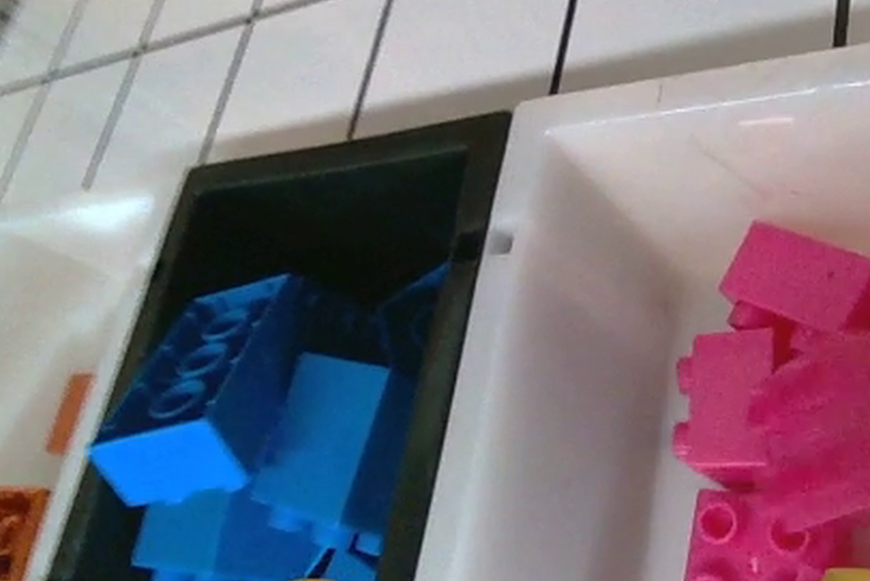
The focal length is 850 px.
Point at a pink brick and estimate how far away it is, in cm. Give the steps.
Pixel: (804, 279)
Endpoints: (802, 325), (826, 245)
Apparent span = sqrt((826 - 802)^2 + (325 - 245)^2) = 84 px
Actual span: about 1.9 cm
Distance = focal length * actual span / apparent span = 850 * 1.9 / 84 = 19.2 cm
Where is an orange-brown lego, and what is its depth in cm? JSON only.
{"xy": [13, 513], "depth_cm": 29.7}
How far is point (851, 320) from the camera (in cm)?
18.4
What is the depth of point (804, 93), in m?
0.156
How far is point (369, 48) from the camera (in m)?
0.368
